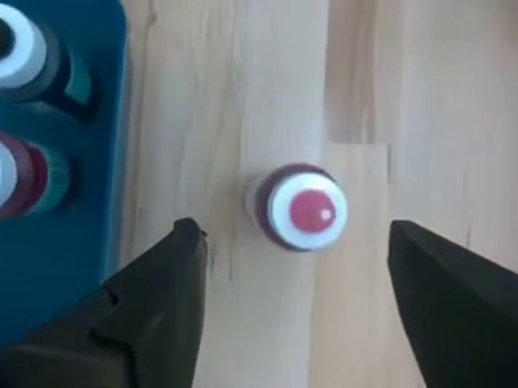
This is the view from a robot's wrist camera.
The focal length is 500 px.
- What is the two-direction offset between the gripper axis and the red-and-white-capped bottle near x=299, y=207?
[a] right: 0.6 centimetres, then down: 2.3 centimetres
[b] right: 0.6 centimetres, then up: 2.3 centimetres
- a
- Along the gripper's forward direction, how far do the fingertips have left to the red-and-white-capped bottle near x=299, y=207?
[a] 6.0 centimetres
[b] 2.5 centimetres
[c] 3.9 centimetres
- a
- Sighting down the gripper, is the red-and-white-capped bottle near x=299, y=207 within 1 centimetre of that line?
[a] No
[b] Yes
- a
